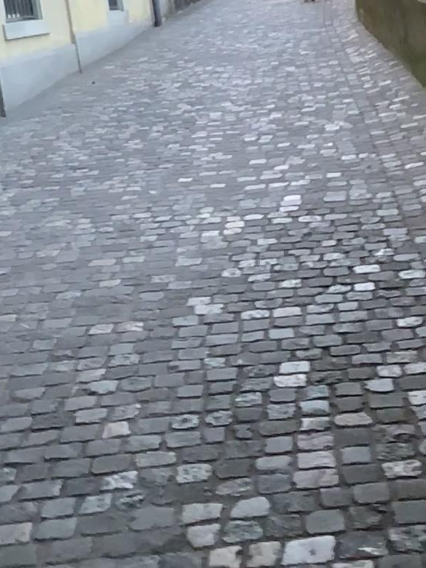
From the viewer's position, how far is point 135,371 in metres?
3.65

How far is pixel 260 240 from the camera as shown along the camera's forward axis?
15.9ft

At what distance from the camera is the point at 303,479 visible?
2.86 m

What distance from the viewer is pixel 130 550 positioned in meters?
2.66

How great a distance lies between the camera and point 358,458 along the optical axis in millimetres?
2922

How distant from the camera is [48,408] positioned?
11.3ft
